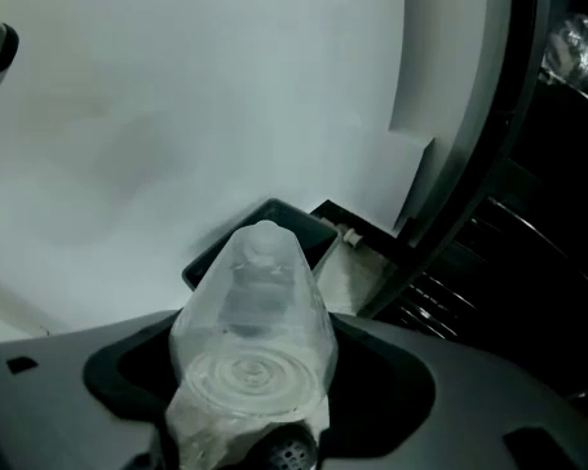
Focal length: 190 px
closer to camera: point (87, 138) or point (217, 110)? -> point (87, 138)
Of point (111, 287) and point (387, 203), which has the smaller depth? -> point (111, 287)
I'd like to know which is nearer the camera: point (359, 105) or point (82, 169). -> point (82, 169)
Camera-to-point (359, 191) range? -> roughly 63.0 centimetres
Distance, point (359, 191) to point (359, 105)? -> roughly 26.6 centimetres
